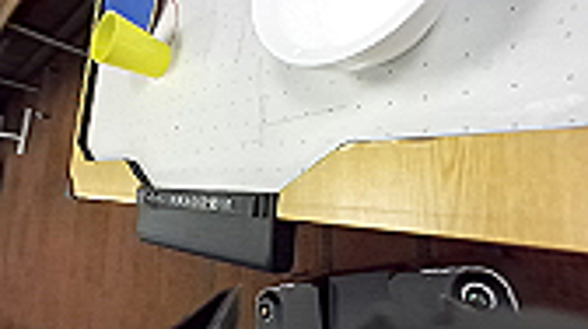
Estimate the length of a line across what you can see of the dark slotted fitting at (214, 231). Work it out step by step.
Physical span ≈ 6.5 cm
Opposite edges: (214, 258), (216, 195)
Span in pixels = √((216 − 214)² + (258 − 195)²) = 63 px
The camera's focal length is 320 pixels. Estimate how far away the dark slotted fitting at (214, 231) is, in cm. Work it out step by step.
Depth = focal length × physical span ÷ span in pixels = 320 × 6.5 ÷ 63 = 33.0 cm
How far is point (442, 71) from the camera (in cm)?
20.1
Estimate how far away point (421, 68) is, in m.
0.209
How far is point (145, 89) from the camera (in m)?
0.449
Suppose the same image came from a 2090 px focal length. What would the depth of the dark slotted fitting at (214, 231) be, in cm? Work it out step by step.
Depth = focal length × physical span ÷ span in pixels = 2090 × 6.5 ÷ 63 = 215.6 cm
